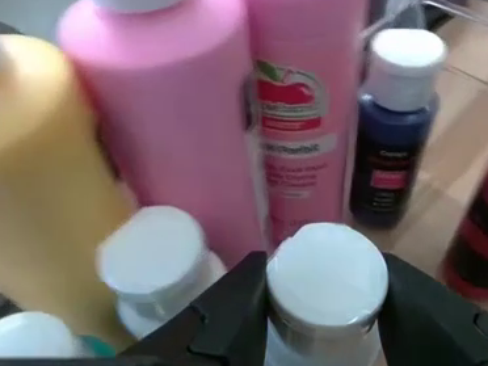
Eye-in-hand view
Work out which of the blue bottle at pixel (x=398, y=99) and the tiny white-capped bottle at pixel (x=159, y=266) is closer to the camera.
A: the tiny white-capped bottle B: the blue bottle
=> A
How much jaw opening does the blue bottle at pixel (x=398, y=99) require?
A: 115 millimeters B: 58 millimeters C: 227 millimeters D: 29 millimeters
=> D
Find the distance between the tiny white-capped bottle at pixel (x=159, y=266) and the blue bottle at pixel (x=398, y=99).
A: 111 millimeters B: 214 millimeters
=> A
